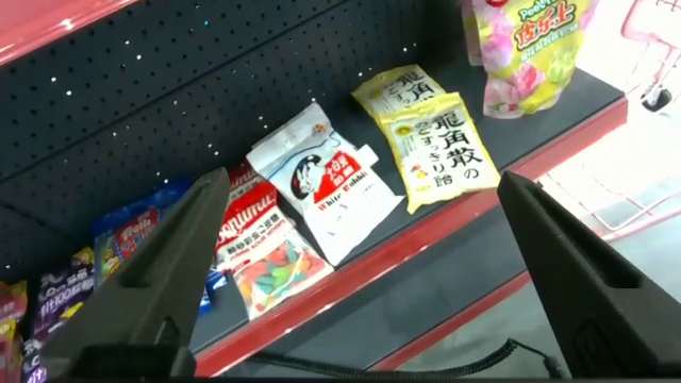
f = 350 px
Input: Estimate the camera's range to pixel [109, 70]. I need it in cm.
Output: 44.1
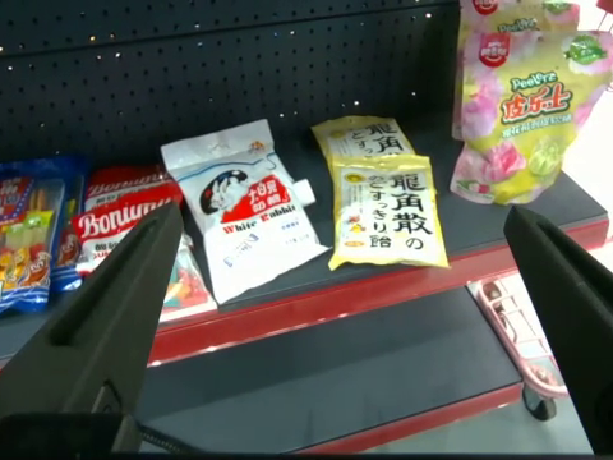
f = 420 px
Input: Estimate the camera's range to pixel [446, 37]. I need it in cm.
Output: 61.3
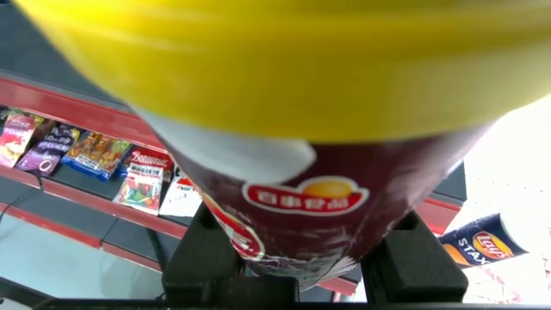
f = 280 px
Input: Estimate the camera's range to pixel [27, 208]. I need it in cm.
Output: 113.5
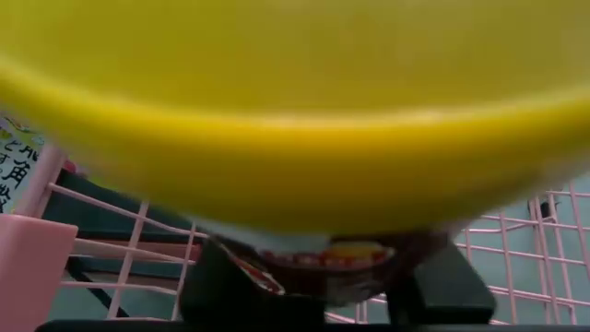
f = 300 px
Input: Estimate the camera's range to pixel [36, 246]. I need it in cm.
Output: 12.5
